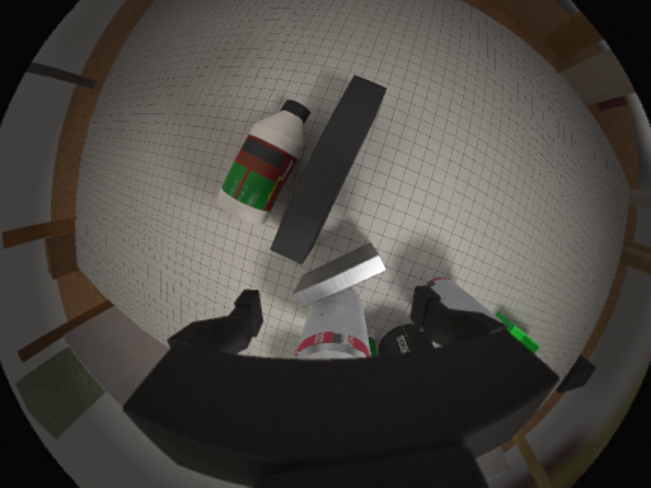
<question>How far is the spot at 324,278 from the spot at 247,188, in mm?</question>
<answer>111</answer>
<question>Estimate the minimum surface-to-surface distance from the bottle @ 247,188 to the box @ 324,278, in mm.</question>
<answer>75</answer>
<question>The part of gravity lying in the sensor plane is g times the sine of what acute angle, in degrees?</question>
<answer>12</answer>
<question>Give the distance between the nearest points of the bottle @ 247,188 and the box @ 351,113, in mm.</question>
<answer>20</answer>
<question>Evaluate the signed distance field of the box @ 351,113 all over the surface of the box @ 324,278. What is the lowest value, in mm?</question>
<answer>24</answer>
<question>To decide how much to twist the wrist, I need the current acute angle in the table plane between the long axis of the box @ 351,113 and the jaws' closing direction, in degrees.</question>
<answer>64</answer>
